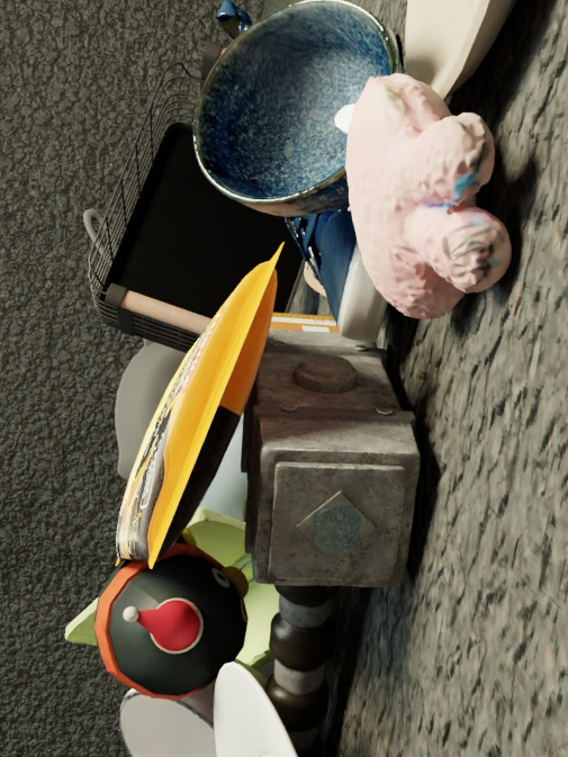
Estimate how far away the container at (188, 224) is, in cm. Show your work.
Edge pixels: (156, 88), (284, 307)
Physical span: about 21.5 cm
Span in pixels = sqrt((284 - 156)^2 + (307 - 88)^2) = 254 px
Focal length: about 1030 px
Distance from the camera = focal length * physical span / span in pixels = 1030 * 21.5 / 254 = 87.2 cm
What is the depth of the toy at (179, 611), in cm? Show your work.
Edge pixels: (178, 541), (178, 700)
Physical span: about 9.9 cm
Span in pixels = 700 - 541 = 159 px
Distance from the camera = focal length * physical span / span in pixels = 1030 * 9.9 / 159 = 64.1 cm
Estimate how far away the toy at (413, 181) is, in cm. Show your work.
Edge pixels: (401, 74), (440, 317)
Physical span: about 10.5 cm
Span in pixels = sqrt((440 - 401)^2 + (317 - 74)^2) = 246 px
Distance from the camera = focal length * physical span / span in pixels = 1030 * 10.5 / 246 = 44.0 cm
